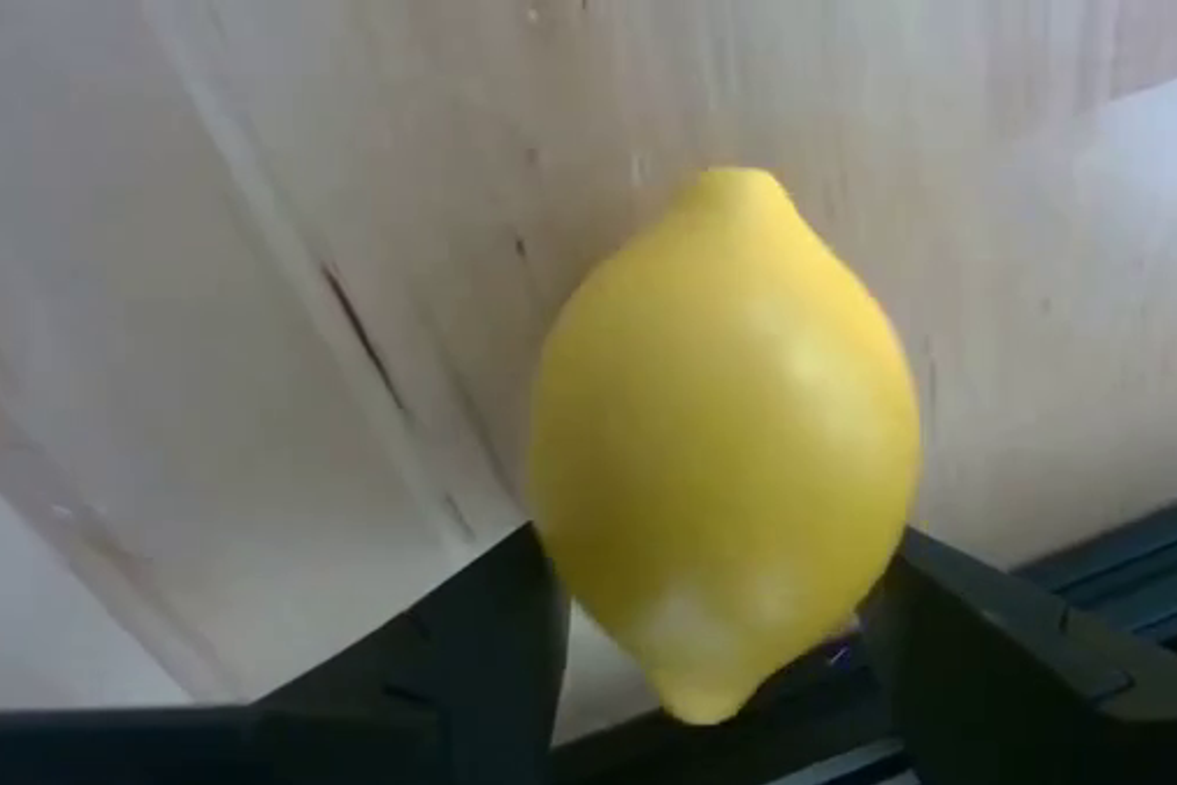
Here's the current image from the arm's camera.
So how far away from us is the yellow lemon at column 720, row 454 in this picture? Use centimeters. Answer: 7.3
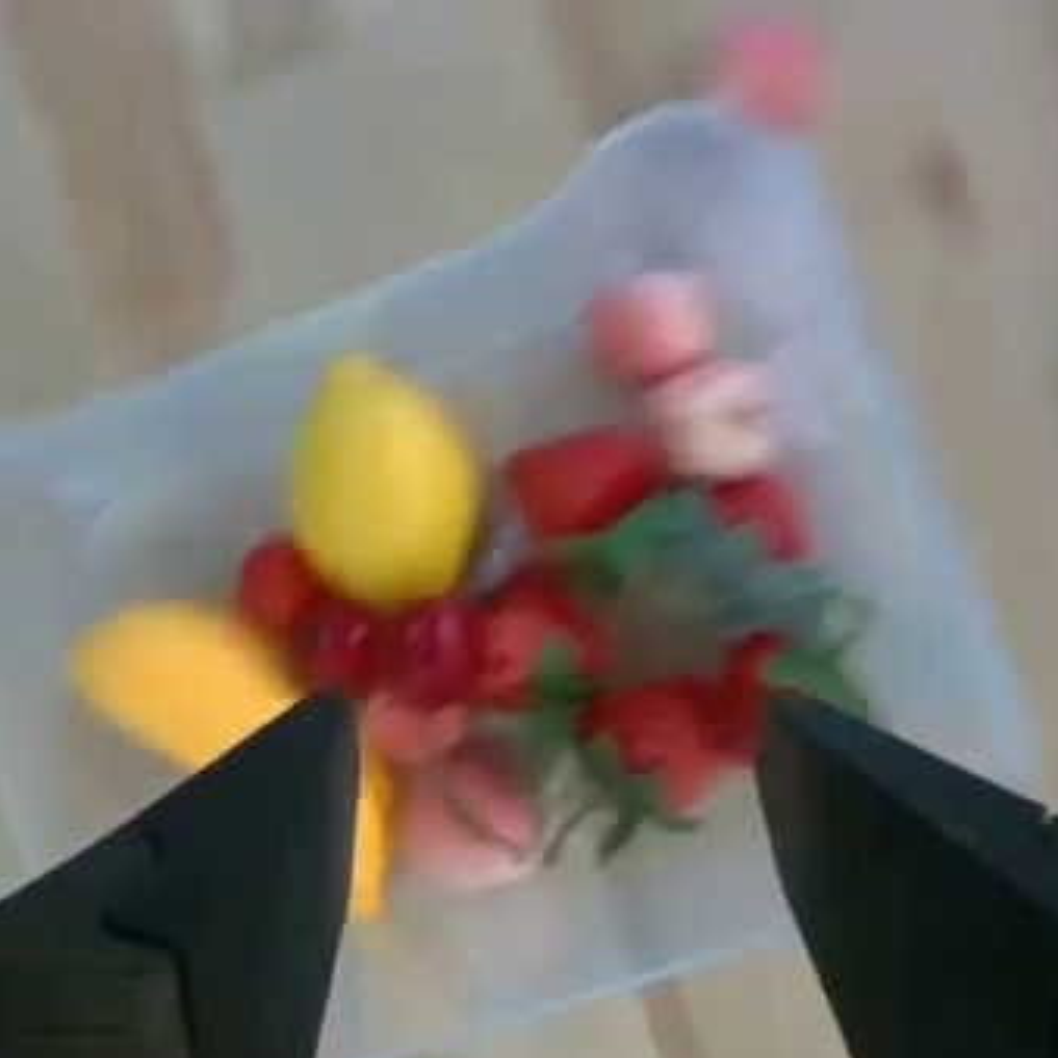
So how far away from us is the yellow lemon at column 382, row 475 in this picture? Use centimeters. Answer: 21.7
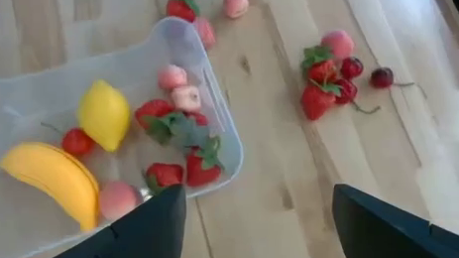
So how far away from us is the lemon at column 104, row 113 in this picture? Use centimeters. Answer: 26.7
